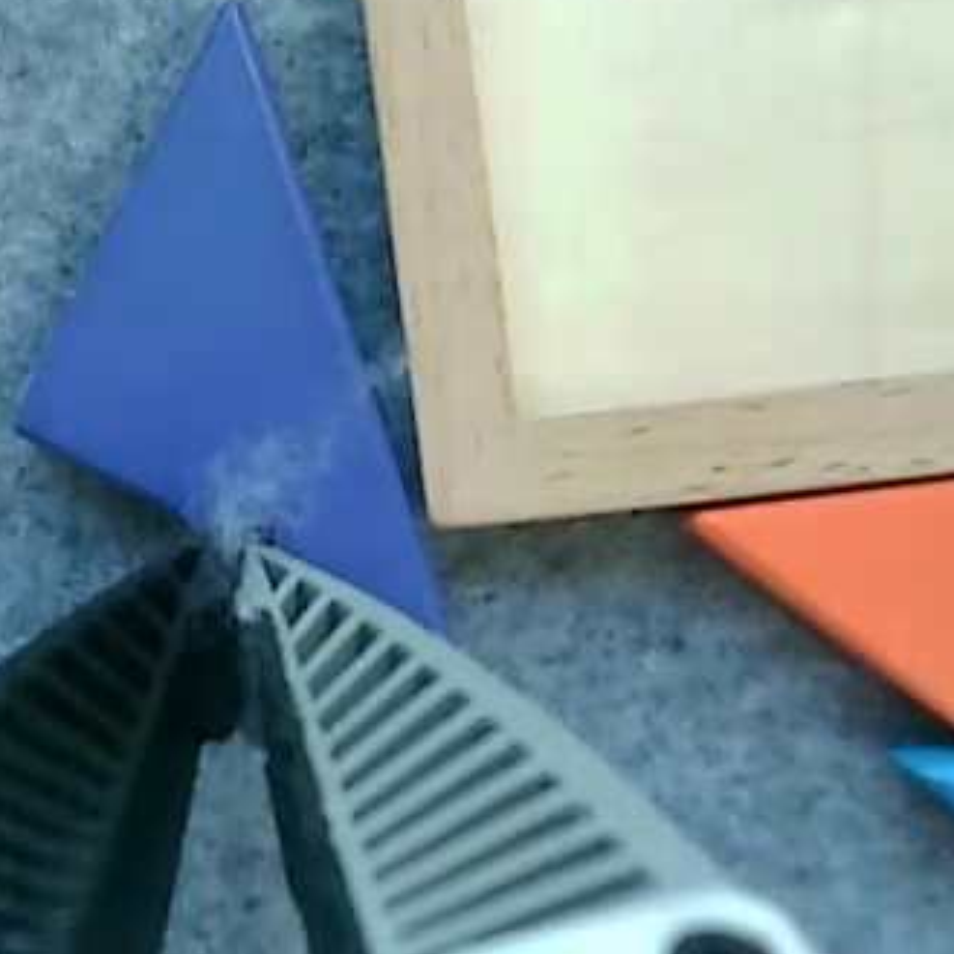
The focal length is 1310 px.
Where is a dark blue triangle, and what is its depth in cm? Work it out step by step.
Position in the image: (218, 358)
Edges: (18, 421), (342, 311)
Apparent size = sqrt((342 - 18)^2 + (421 - 311)^2) = 342 px
True size ≈ 3.2 cm
Distance = focal length * true size / apparent size = 1310 * 3.2 / 342 = 12.3 cm
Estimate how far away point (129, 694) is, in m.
0.104
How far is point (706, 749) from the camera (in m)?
0.125
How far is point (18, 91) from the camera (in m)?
0.133
